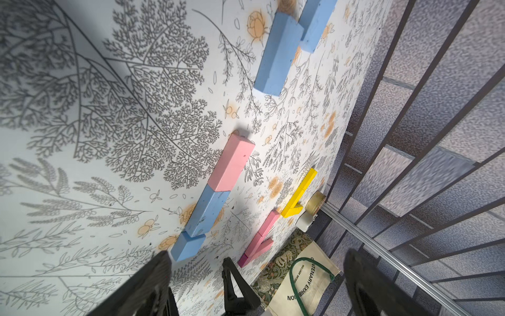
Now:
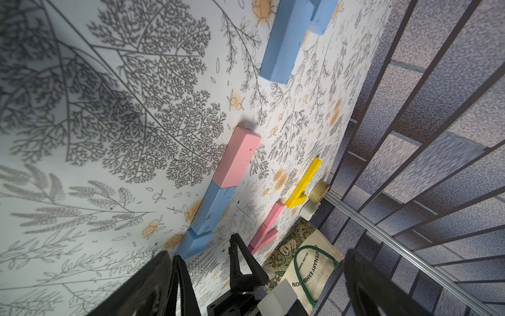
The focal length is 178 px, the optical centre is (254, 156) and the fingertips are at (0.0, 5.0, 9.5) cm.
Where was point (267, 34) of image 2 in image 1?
[261, 51]
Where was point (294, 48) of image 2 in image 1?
[286, 63]
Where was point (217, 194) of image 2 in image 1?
[211, 197]
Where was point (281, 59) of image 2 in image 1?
[273, 73]
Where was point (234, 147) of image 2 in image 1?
[228, 153]
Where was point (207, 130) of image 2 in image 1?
[203, 136]
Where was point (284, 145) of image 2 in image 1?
[279, 154]
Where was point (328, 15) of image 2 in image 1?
[318, 36]
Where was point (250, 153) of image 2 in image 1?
[244, 159]
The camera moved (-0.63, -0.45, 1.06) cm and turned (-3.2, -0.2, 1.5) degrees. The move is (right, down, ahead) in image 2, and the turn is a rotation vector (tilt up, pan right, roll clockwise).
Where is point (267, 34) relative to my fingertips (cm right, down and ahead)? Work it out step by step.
Match in image 1: (261, 51)
Lens distortion: small
Without the rotation = (261, 51) rotated by (3.2, 0.2, -1.5) degrees = (259, 37)
Parallax in x = 259 - 267 = -8 px, too small to triangulate
Depth ≈ 14.4 cm
Right of the camera ≈ 1.0 cm
Down from the camera ≈ -9.3 cm
Offset = (right, down, depth) - fingertips = (1.0, -9.3, 14.4) - (0.0, 5.0, 9.5) = (1.0, -14.3, 4.9) cm
If I closed now, would that point be between the fingertips? no
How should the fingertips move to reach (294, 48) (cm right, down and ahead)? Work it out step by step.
Match in image 1: (286, 63)
Lens distortion: small
Without the rotation = (286, 63) rotated by (3.2, 0.2, -1.5) degrees = (285, 49)
Parallax in x = 285 - 294 = -9 px, too small to triangulate
Depth ≈ 15.5 cm
Right of the camera ≈ 3.5 cm
Down from the camera ≈ -8.9 cm
Offset = (right, down, depth) - fingertips = (3.5, -8.9, 15.5) - (0.0, 5.0, 9.5) = (3.5, -13.9, 6.0) cm
If I closed now, would that point be between the fingertips? no
